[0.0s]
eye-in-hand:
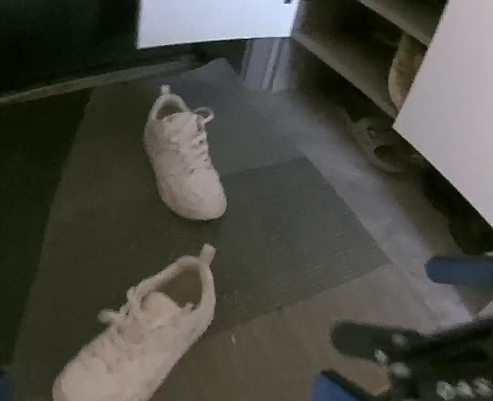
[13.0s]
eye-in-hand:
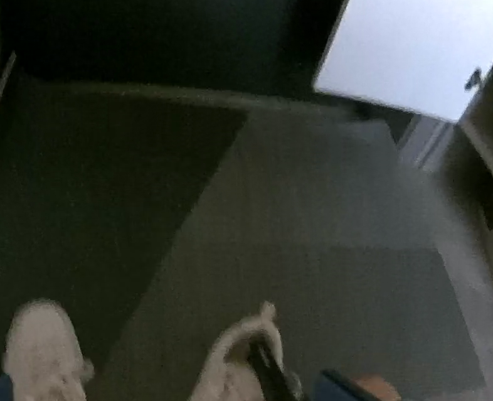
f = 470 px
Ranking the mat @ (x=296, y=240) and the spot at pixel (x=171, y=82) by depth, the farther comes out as the spot at pixel (x=171, y=82).
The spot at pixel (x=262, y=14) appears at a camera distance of 95.6 cm.
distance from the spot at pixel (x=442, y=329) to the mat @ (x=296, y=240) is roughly 32.9 cm
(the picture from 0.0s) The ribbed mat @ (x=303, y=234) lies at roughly 86.8 cm from the camera.
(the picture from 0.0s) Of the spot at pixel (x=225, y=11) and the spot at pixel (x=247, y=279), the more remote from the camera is the spot at pixel (x=225, y=11).
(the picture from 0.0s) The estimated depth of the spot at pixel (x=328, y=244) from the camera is 86.6 cm.
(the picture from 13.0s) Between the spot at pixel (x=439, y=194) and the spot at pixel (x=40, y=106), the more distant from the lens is the spot at pixel (x=439, y=194).
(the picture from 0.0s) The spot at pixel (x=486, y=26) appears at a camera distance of 66.4 cm.
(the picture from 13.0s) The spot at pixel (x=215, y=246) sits 77.0 cm from the camera.
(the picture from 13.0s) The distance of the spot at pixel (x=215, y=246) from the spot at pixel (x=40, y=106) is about 47.2 cm.
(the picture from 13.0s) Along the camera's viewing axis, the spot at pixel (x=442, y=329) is 80.3 cm out.
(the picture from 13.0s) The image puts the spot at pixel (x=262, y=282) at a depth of 74.9 cm.
